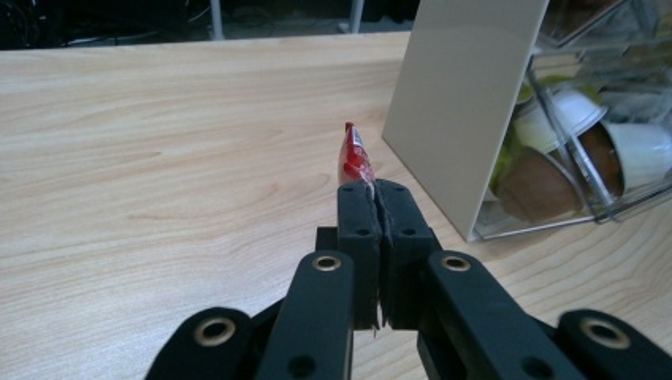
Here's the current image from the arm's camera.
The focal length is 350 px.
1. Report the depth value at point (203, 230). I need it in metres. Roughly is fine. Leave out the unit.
0.22
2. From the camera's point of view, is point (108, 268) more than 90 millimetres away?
yes
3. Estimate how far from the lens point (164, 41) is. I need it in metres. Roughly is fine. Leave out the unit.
1.64
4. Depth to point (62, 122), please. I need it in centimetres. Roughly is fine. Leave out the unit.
27
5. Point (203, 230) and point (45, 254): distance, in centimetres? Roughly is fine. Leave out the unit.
9
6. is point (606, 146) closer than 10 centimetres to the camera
no
